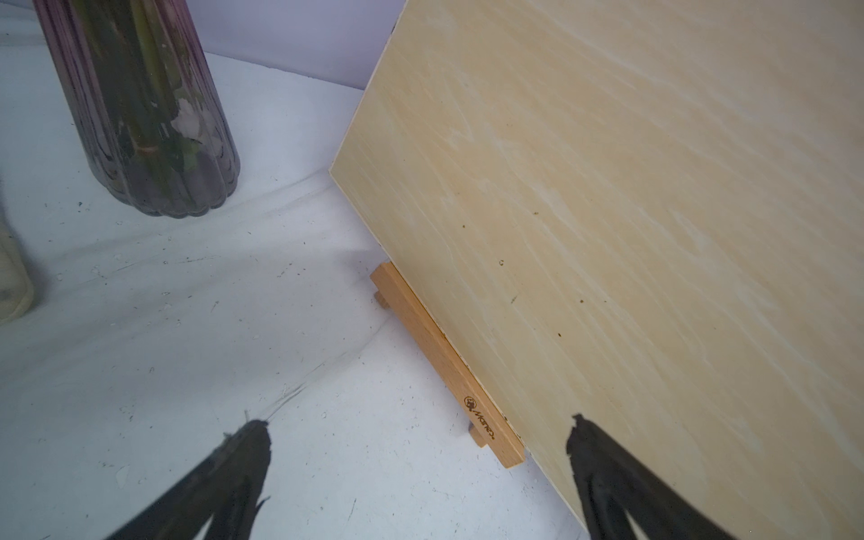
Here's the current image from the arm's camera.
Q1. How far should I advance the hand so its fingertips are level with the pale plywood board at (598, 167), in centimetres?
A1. Along the tool axis, the pale plywood board at (598, 167) sits beyond the tool tip by 11.5 centimetres.

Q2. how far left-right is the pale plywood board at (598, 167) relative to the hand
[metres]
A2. The lateral move that lines the hand up with the pale plywood board at (598, 167) is 0.098 metres to the right.

